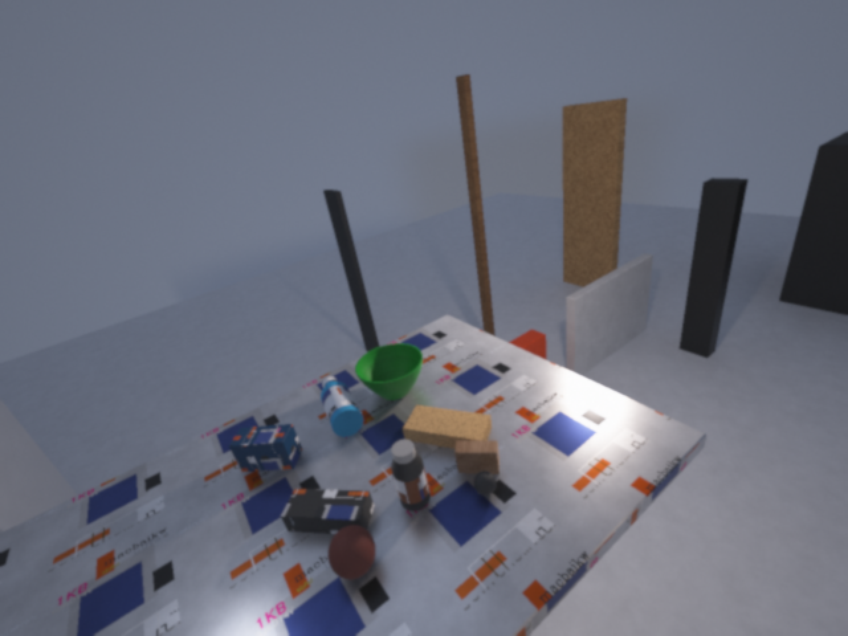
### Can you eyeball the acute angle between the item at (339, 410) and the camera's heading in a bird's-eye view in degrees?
20

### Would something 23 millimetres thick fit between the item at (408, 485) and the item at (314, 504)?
Yes.

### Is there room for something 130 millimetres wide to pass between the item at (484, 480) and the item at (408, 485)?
No.

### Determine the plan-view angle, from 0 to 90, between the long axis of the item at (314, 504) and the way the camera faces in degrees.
76

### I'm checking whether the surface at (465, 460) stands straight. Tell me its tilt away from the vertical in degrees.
0

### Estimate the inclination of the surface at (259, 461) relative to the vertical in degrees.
0

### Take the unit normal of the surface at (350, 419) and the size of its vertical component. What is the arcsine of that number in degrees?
0

